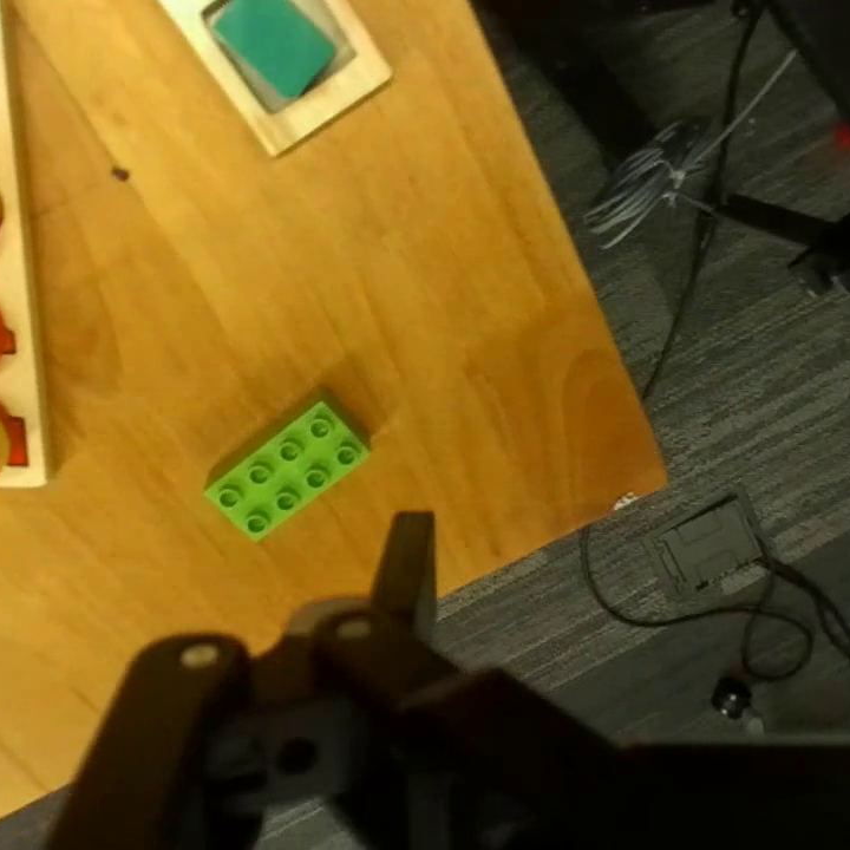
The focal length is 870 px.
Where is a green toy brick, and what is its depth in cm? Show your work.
Position in the image: (287, 471)
Opposite edges: (227, 516), (349, 419)
Size in the image = √((349 − 227)² + (516 − 419)²) = 156 px
Physical size ≈ 6.5 cm
Depth = focal length × physical size / size in the image = 870 × 6.5 / 156 = 36.2 cm
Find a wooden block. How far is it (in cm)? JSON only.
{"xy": [17, 281], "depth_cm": 31.6}
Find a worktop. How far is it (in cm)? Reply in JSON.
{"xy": [479, 296], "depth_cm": 36.2}
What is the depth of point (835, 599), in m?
1.578
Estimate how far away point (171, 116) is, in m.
0.316
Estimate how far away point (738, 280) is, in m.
1.311
